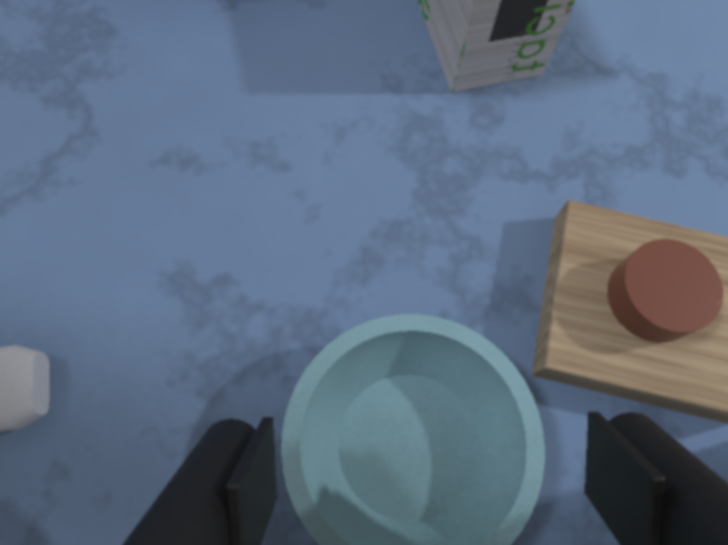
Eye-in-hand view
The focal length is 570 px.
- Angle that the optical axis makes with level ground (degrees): 69°
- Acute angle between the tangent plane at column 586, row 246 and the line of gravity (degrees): 90°
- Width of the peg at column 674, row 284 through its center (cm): 2.8 cm
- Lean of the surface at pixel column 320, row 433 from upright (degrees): 33°
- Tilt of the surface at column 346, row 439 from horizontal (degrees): 2°
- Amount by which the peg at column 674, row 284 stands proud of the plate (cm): 1.2 cm
